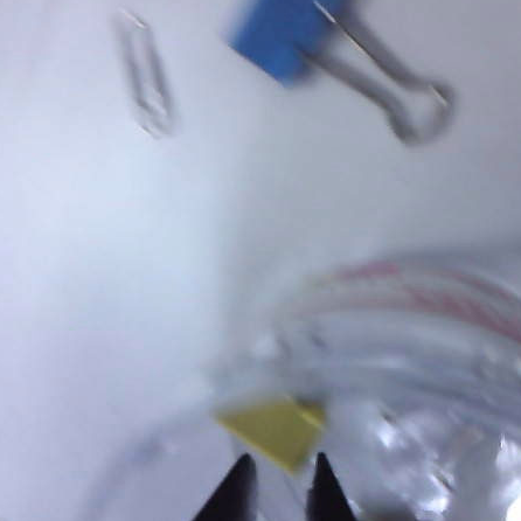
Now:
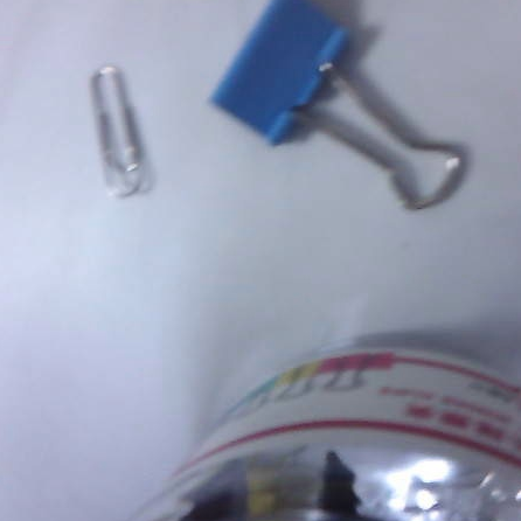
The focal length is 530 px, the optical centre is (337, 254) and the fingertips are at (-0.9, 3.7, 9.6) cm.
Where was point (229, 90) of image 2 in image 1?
[246, 36]
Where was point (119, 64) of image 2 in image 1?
[145, 17]
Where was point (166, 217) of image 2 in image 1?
[191, 153]
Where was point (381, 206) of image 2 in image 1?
[380, 140]
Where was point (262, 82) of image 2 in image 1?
[274, 29]
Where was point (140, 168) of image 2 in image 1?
[168, 110]
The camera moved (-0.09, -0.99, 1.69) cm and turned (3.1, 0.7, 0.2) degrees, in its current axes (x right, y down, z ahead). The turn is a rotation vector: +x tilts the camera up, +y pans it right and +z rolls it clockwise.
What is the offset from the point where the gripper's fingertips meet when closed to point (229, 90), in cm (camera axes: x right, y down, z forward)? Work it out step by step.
Match in image 1: (246, 36)
Lens distortion: small
Without the rotation = (246, 36) rotated by (-3.1, -0.7, -0.2) degrees = (241, 69)
Disparity in y = 69 - 90 = -21 px
Pixels from centre = 69 - 254 = -185 px
Depth = (focal length × move down - pixels from centre × move ahead) / disparity = (530 × (-0.99) - (-185) × 1.69) / (-21) = (-524.7 - (-312.65)) / (-21) = -212.05 / (-21) = 10.1 cm
Right of the camera = (x - centre x) × depth / focal length = (229 - 337) × 10.1 / 530 = -2.1 cm
Down from the camera = (y - centre y) × depth / focal length = (90 - 254) × 10.1 / 530 = -3.1 cm
From the fingertips = (right, down, depth) - fingertips = (-2.1, -3.1, 10.1) - (-0.9, 3.7, 9.6) = (-1.2, -6.8, 0.5) cm
Between the fingers? no
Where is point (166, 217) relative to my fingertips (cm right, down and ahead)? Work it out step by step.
Match in image 1: (191, 153)
Lens distortion: small
Without the rotation = (191, 153) rotated by (-3.1, -0.7, -0.2) degrees = (185, 183)
Disparity in y = 183 - 217 = -34 px
Pixels from centre = 183 - 254 = -71 px
Depth = (focal length × move down - pixels from centre × move ahead) / disparity = (530 × (-0.99) - (-71) × 1.69) / (-34) = (-524.7 - (-119.99)) / (-34) = -404.71 / (-34) = 11.9 cm
Right of the camera = (x - centre x) × depth / focal length = (166 - 337) × 11.9 / 530 = -3.8 cm
Down from the camera = (y - centre y) × depth / focal length = (217 - 254) × 11.9 / 530 = -0.8 cm
From the fingertips = (right, down, depth) - fingertips = (-3.8, -0.8, 11.9) - (-0.9, 3.7, 9.6) = (-2.9, -4.5, 2.3) cm
Between the fingers? no
